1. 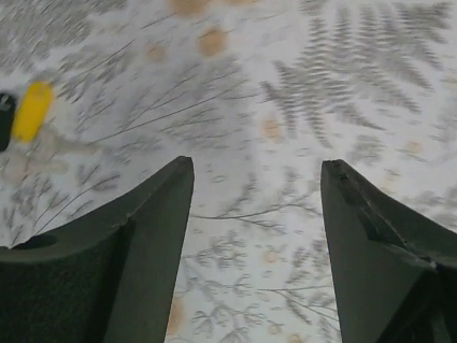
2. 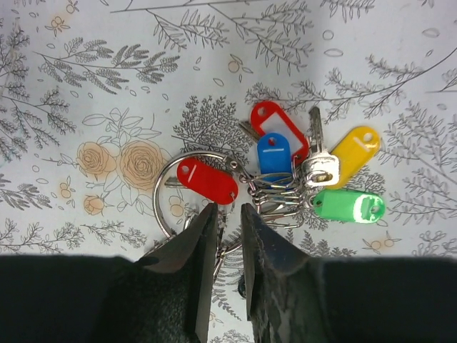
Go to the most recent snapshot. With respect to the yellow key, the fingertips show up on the left side of the frame.
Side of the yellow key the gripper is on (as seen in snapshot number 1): right
